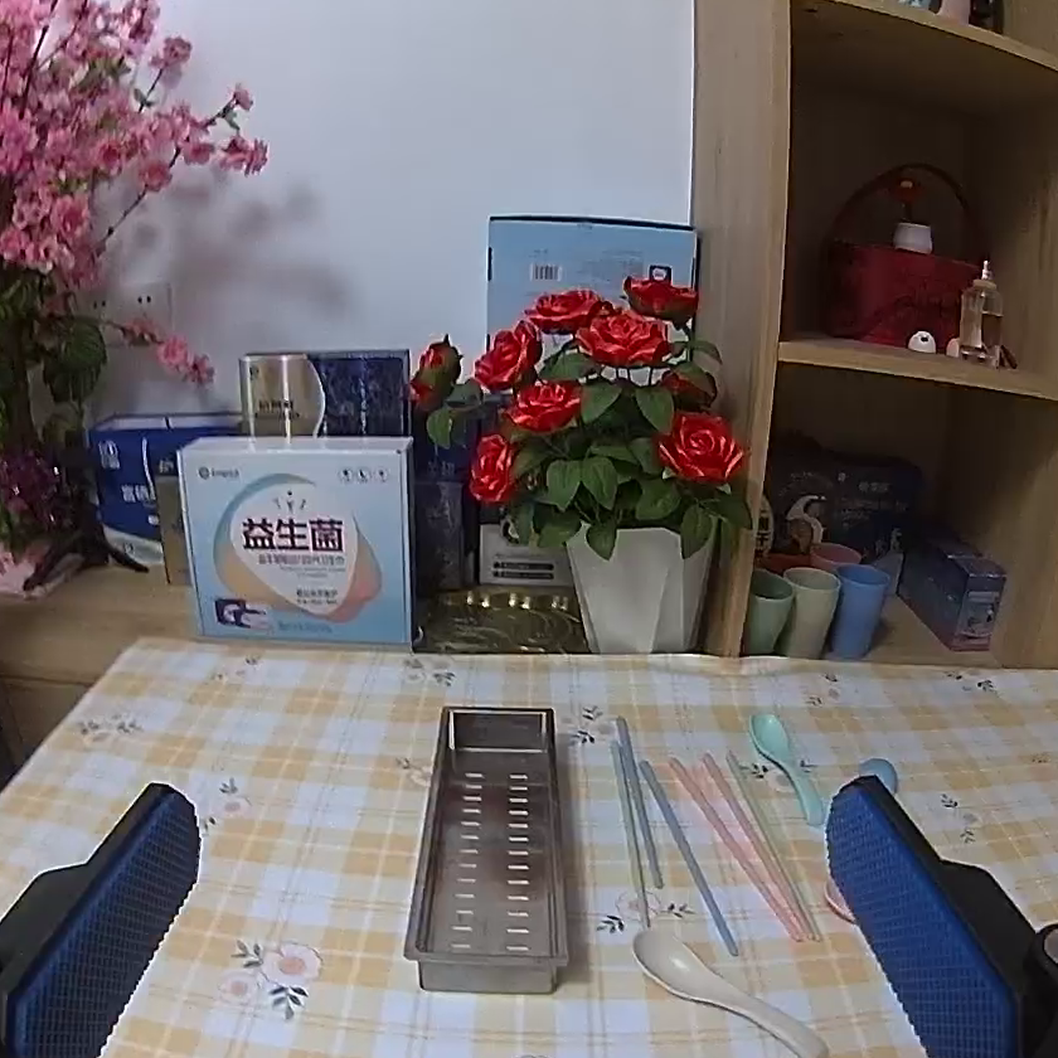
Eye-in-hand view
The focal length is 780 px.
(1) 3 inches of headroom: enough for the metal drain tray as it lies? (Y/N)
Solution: Y
